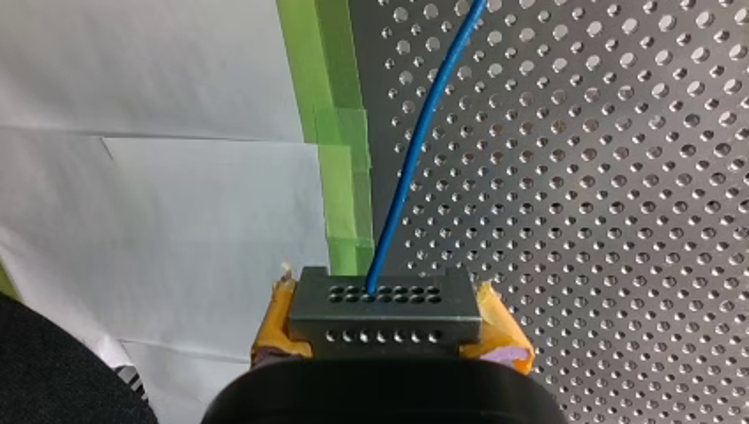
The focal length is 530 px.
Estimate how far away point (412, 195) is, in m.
0.406
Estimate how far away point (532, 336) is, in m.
0.439
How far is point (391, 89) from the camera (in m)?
0.373
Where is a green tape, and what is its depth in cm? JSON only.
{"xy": [315, 20], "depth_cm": 36.4}
